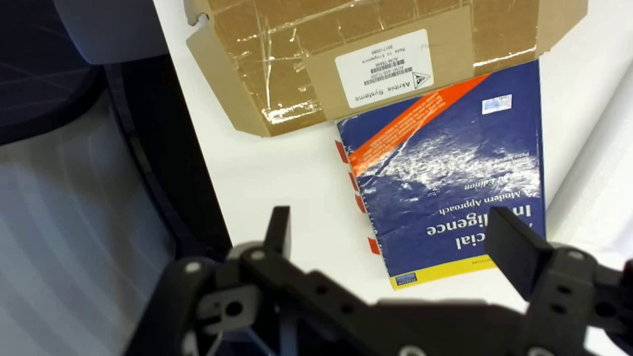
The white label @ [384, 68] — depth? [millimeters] 301 mm.
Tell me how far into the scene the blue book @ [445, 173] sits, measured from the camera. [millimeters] 358 mm.
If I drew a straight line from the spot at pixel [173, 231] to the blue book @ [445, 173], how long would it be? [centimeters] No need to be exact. 72 cm.
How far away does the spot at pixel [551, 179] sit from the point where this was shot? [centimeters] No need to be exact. 41 cm.
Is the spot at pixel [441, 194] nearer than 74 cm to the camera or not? Yes.
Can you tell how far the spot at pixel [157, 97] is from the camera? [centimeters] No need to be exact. 67 cm.
